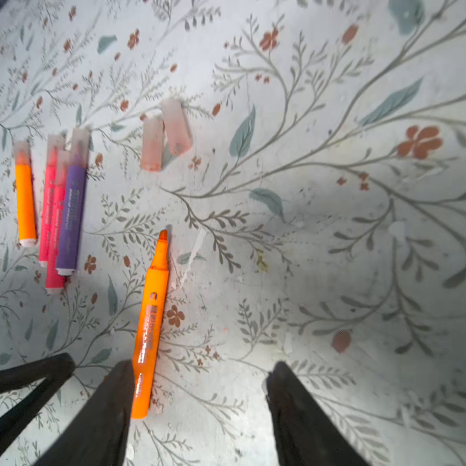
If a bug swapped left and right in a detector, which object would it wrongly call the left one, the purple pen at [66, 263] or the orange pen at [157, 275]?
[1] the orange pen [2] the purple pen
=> 1
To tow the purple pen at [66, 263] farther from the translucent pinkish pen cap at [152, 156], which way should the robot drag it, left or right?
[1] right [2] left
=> 2
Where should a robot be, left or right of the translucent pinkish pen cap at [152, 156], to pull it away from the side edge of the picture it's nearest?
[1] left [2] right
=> 2
